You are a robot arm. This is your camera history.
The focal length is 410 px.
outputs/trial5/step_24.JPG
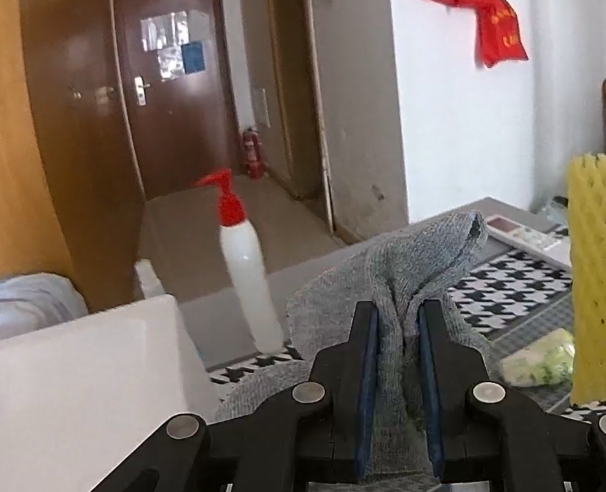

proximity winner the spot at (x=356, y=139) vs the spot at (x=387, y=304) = spot at (x=387, y=304)
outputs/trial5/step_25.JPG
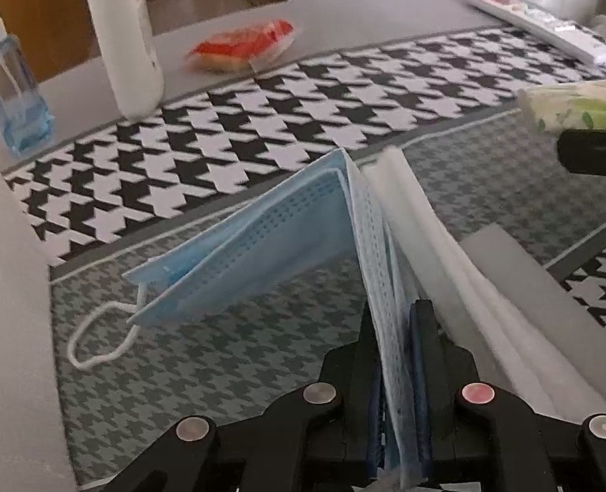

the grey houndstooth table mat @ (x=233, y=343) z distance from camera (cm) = 16
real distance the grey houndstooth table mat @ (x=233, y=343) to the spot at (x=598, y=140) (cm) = 16
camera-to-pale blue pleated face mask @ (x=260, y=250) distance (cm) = 13
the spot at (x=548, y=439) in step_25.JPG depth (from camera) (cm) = 6
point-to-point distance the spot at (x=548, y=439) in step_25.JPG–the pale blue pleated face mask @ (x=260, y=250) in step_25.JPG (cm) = 10
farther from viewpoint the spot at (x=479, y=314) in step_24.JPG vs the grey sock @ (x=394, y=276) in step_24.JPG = spot at (x=479, y=314) in step_24.JPG
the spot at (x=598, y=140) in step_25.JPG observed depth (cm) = 12
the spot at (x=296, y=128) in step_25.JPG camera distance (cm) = 24
